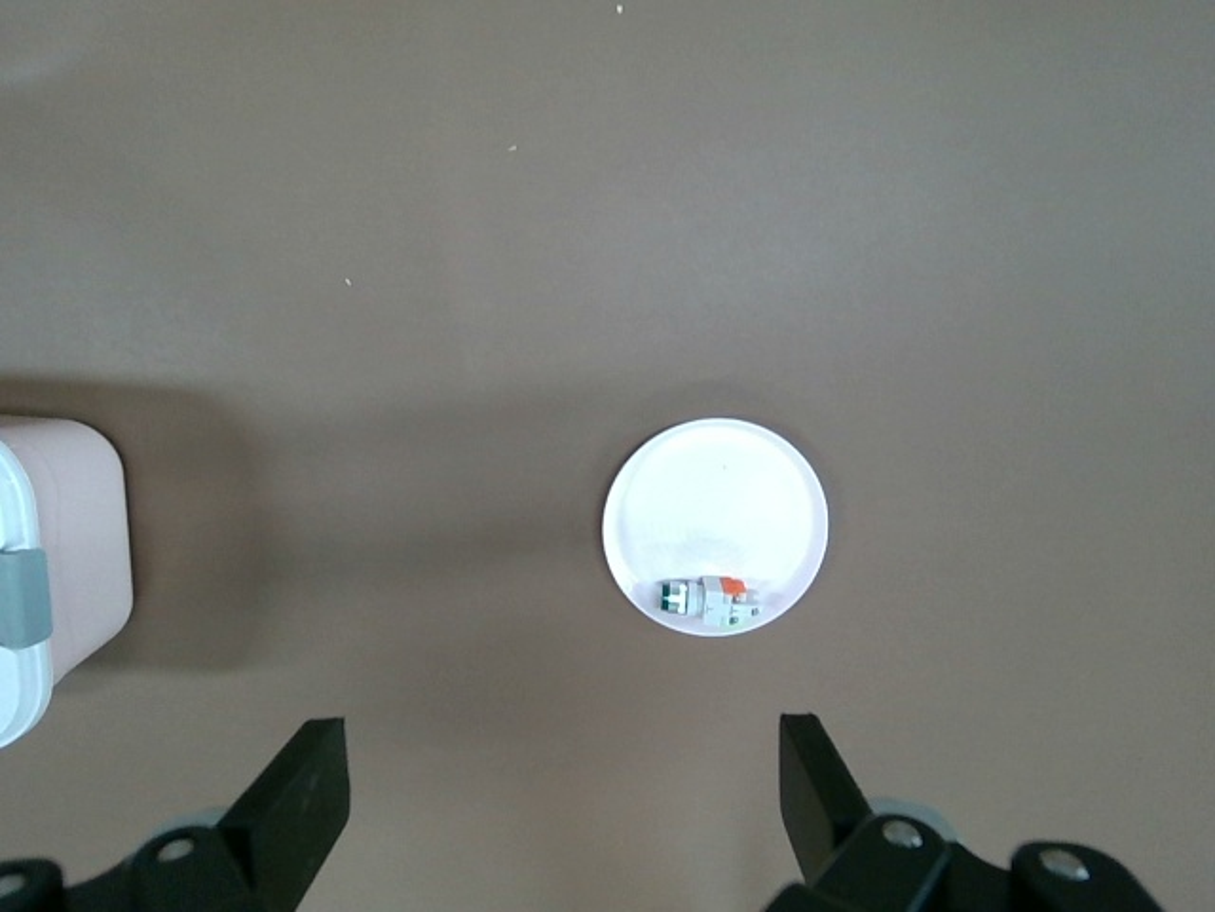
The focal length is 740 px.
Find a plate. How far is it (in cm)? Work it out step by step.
Location: (718, 498)
Edge pixels: (602, 527), (826, 527)
Size in pixels = 826 − 602 = 224 px
Real size ≈ 18.5 cm
Distance from the camera = focal length × real size / size in pixels = 740 × 18.5 / 224 = 61.1 cm
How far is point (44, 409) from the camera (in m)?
0.609
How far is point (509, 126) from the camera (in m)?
0.562
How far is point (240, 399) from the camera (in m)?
0.606
